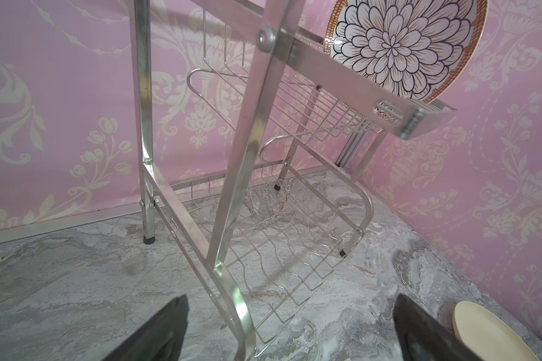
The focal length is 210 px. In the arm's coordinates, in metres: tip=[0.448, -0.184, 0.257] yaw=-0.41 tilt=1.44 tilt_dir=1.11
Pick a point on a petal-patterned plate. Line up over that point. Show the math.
Petal-patterned plate: at (407, 42)
Spot straight below the gripper: below the image
Gap right in the image ~ 0.131 m
Gap up in the image ~ 0.309 m
Image right, in the arm's axes = (cos(yaw), sin(yaw)) = (cos(-0.41), sin(-0.41)) = (0.917, -0.399)
Image up, in the arm's axes = (-sin(yaw), cos(yaw)) = (0.399, 0.917)
Move = gap right * image right + gap up * image up = 0.131 * (0.917, -0.399) + 0.309 * (0.399, 0.917) = (0.243, 0.231) m
Target = tip + move = (0.448, -0.184) + (0.243, 0.231) = (0.691, 0.047) m
Length of the move = sqrt(0.243**2 + 0.231**2) = 0.335 m
Lined up to begin with (within 0.02 m)? 0.335 >= 0.02, so no
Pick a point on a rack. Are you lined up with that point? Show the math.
Rack: at (262, 255)
Spot straight below the gripper: below the image
Gap right in the image ~ 0.038 m
Gap up in the image ~ 0.215 m
Image right, in the arm's axes = (cos(yaw), sin(yaw)) = (cos(-0.41), sin(-0.41)) = (0.917, -0.399)
Image up, in the arm's axes = (-sin(yaw), cos(yaw)) = (0.399, 0.917)
Move = gap right * image right + gap up * image up = 0.038 * (0.917, -0.399) + 0.215 * (0.399, 0.917) = (0.121, 0.182) m
Target = tip + move = (0.448, -0.184) + (0.121, 0.182) = (0.569, -0.002) m
Length of the move = sqrt(0.121**2 + 0.182**2) = 0.219 m
Lined up (within 0.02 m)? 0.219 >= 0.02, so no
